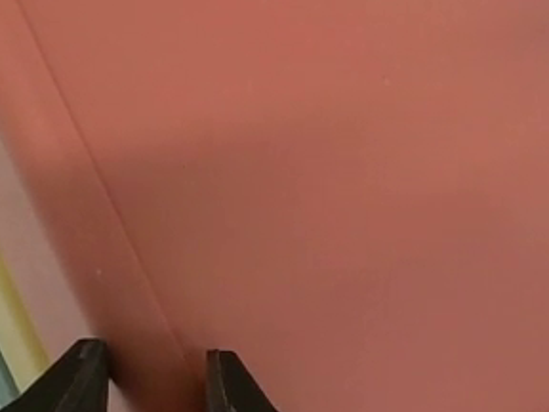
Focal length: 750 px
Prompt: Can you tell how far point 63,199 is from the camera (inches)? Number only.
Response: 5.6

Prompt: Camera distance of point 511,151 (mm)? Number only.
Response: 201

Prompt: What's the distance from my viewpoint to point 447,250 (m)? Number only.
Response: 0.184

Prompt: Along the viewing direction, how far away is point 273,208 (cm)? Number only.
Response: 16.4

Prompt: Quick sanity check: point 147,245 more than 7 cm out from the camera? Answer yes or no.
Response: yes

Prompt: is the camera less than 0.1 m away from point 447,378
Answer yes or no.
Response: no

